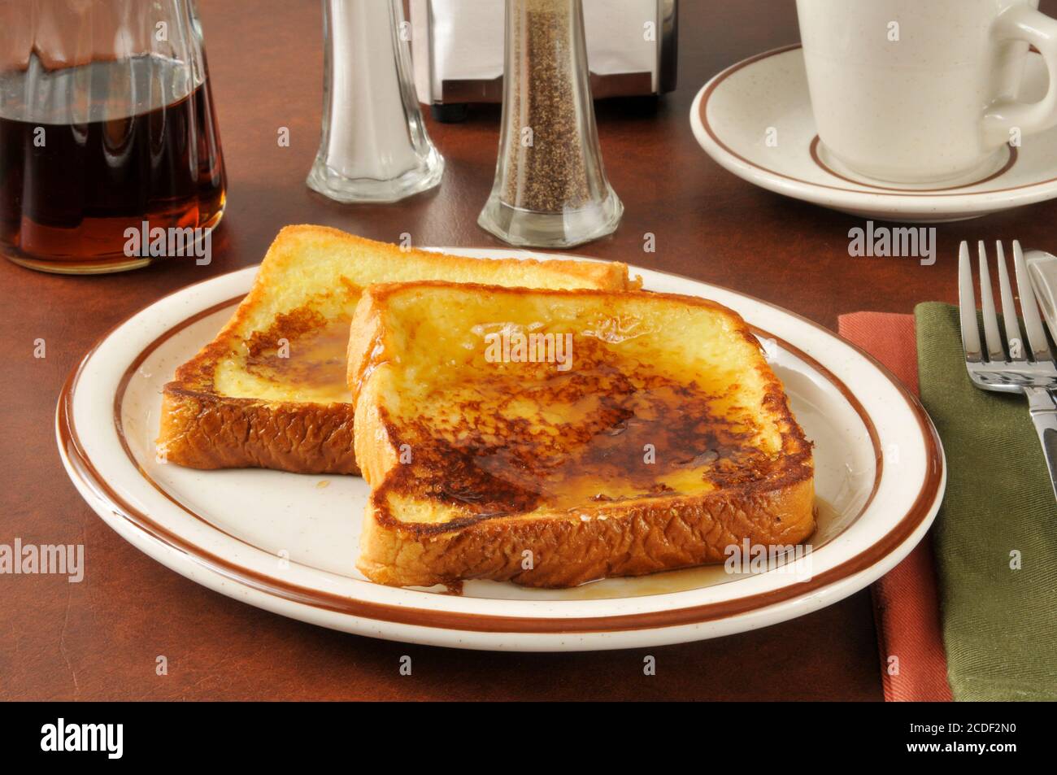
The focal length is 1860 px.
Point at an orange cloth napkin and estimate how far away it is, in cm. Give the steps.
Location: (918, 569)
Opposite edges: (883, 312), (918, 699)
Size in the image = √((918 - 883)² + (699 - 312)²) = 389 px
Physical size ≈ 11.0 cm
Depth = focal length × physical size / size in the image = 1860 × 11.0 / 389 = 52.6 cm
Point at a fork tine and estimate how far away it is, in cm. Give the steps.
Location: (967, 306)
Opposite edges: (962, 242), (972, 359)
Size in the image = √((972 - 962)² + (359 - 242)²) = 117 px
Physical size ≈ 4.1 cm
Depth = focal length × physical size / size in the image = 1860 × 4.1 / 117 = 65.2 cm
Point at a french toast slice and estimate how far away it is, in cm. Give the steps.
Location: (306, 349)
Opposite edges: (158, 441), (620, 263)
Size in the image = √((620 - 158)² + (441 - 263)²) = 495 px
Physical size ≈ 16.5 cm
Depth = focal length × physical size / size in the image = 1860 × 16.5 / 495 = 62.0 cm
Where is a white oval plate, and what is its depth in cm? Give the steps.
Location: (323, 515)
Opposite edges: (75, 483), (931, 515)
Size in the image = √((931 - 75)² + (515 - 483)²) = 857 px
Physical size ≈ 25.3 cm
Depth = focal length × physical size / size in the image = 1860 × 25.3 / 857 = 54.9 cm
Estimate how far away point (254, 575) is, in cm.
50.8
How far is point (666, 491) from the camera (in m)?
0.539
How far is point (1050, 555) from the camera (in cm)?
53.4
